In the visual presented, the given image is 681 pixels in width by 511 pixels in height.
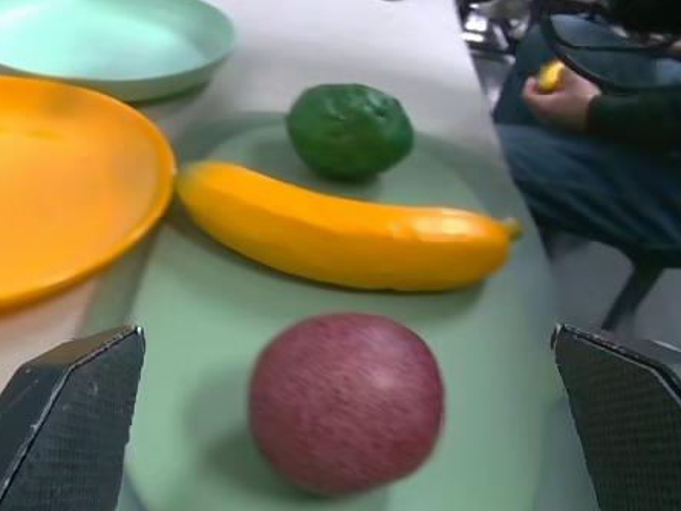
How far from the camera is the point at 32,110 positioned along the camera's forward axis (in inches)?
13.51

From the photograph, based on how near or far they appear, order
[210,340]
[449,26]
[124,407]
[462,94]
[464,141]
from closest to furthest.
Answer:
[124,407]
[210,340]
[464,141]
[462,94]
[449,26]

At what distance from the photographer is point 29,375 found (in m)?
0.070

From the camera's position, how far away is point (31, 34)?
17.24 inches

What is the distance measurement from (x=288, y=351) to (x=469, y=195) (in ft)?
0.705

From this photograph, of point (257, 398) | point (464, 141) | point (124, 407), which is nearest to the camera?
point (124, 407)

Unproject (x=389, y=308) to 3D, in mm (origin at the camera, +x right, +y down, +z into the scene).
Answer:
(22, 24, 272)

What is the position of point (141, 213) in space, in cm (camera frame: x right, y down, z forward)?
(-9.5, -2.0, 28.4)

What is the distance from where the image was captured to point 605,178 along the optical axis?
0.935 m

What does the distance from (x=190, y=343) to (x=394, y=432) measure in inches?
3.91

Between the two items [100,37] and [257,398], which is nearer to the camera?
[257,398]

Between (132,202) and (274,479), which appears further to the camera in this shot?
(132,202)

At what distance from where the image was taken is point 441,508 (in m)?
0.196

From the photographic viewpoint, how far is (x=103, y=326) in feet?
0.770

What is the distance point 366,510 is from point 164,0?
17.97 inches

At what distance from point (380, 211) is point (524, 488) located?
0.128 metres

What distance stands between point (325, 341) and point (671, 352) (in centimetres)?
10.8

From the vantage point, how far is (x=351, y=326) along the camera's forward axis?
0.602 feet

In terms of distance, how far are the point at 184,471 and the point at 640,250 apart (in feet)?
3.031

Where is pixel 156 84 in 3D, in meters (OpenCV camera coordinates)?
(-0.117, -0.108, 0.382)

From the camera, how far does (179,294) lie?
0.835 feet

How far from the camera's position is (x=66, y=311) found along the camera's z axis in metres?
0.239

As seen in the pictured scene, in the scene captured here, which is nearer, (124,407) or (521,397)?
(124,407)
